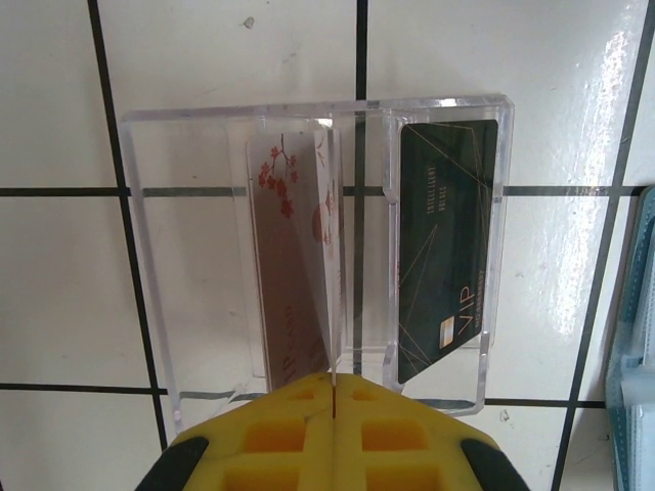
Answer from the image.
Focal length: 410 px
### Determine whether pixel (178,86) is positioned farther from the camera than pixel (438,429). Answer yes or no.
Yes.

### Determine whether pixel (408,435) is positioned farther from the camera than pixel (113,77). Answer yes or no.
No.

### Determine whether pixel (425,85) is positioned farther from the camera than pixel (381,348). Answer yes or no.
No.

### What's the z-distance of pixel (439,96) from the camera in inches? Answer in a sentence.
Relative to the camera, pixel (439,96) sits at a depth of 6.0 in.

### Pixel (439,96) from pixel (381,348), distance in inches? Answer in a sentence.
The estimated distance from pixel (381,348) to pixel (439,96) is 4.3 in.

